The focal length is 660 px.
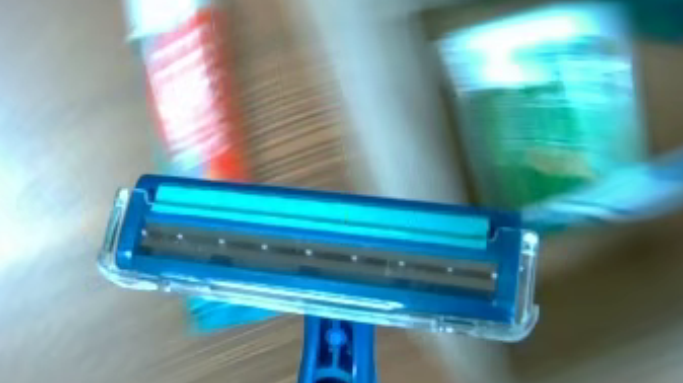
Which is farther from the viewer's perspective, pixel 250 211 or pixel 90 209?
pixel 90 209

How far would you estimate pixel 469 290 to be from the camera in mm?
75

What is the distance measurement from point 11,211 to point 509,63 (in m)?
0.21

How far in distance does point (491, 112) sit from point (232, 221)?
20.0 centimetres

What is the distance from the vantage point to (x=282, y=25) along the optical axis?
271 millimetres

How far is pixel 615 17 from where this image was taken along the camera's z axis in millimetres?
277

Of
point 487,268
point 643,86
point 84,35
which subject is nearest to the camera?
point 487,268

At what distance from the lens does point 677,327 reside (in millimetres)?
304

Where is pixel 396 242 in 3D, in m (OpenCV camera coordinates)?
(0.006, 0.006, 0.078)

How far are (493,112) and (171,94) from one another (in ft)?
0.41

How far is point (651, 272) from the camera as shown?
0.983ft

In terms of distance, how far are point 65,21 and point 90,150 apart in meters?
0.05

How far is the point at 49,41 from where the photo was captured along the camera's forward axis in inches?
10.29

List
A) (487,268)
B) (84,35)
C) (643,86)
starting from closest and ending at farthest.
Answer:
(487,268) → (84,35) → (643,86)

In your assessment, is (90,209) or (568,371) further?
(568,371)

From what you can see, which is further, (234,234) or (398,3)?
(398,3)

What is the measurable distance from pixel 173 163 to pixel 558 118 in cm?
15.6

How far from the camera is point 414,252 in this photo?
0.255ft

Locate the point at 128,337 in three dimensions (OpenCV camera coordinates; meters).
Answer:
(-0.089, 0.061, 0.275)

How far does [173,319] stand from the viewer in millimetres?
276

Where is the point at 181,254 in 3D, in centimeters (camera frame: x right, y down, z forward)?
(-2.0, 0.8, 8.1)

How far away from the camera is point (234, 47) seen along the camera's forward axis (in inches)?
10.60

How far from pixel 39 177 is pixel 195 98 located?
75mm
